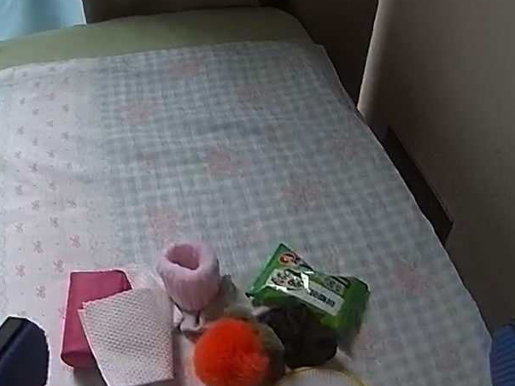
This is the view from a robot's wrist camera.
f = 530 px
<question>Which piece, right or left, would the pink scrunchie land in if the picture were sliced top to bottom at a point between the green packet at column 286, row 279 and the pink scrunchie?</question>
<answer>left</answer>
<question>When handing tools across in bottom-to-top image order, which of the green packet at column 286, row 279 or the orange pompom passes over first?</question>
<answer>the orange pompom</answer>
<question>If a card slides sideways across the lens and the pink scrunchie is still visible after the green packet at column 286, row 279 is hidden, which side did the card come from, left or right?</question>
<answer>right</answer>
